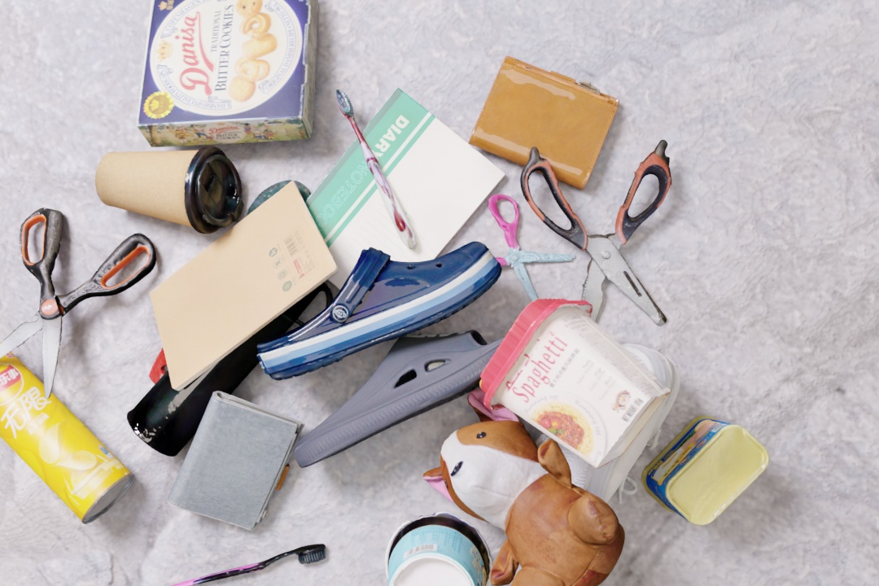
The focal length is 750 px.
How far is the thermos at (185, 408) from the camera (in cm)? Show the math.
Opposite edges: (157, 451), (327, 282)
Physical size parallel to the image plane: about 25.3 cm
Size in the image = sqrt((327 - 157)^2 + (451 - 282)^2) = 240 px
Distance = focal length * physical size / size in the image = 750 * 25.3 / 240 = 79.1 cm
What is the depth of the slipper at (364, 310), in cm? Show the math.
Opposite edges: (257, 353), (497, 261)
Physical size parallel to the image plane: about 25.5 cm
Size in the image = sqrt((497 - 257)^2 + (353 - 261)^2) = 257 px
Distance = focal length * physical size / size in the image = 750 * 25.5 / 257 = 74.4 cm
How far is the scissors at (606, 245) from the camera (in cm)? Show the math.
Opposite edges: (662, 140), (662, 325)
Physical size parallel to the image plane: about 18.9 cm
Size in the image = 325 - 140 = 185 px
Distance = focal length * physical size / size in the image = 750 * 18.9 / 185 = 76.6 cm
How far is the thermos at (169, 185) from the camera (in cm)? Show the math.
Opposite edges: (97, 193), (242, 184)
Physical size parallel to the image plane: about 15.7 cm
Size in the image = sqrt((242 - 97)^2 + (193 - 184)^2) = 145 px
Distance = focal length * physical size / size in the image = 750 * 15.7 / 145 = 81.2 cm
